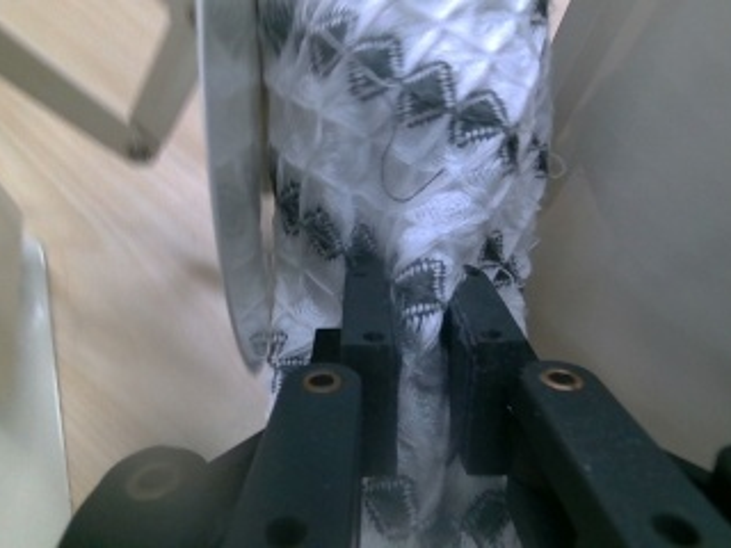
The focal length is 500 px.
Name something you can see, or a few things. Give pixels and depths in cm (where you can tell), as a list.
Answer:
- thin plate [227, 172]
- cloth [398, 138]: 9.4 cm

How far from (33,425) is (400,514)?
0.146 m

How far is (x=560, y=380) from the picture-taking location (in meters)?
0.072

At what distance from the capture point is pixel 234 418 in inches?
7.02

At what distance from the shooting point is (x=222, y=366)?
0.616 feet

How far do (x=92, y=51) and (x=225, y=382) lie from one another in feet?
0.669

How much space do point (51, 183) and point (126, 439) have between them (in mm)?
124

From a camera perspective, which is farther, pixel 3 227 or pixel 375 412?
pixel 3 227

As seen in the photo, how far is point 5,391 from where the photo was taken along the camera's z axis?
0.164 meters

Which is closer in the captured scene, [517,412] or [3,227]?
[517,412]

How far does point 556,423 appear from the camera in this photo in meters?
0.061

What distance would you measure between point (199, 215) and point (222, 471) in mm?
174

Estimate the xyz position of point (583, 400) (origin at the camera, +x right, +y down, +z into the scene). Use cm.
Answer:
(2.9, 1.7, 6.5)

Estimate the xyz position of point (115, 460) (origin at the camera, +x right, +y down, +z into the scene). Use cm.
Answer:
(-8.5, 6.3, 16.8)

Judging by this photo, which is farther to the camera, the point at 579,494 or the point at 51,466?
the point at 51,466

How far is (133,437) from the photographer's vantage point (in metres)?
0.172

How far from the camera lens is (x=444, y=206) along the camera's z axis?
0.309ft

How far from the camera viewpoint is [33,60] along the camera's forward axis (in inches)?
5.39
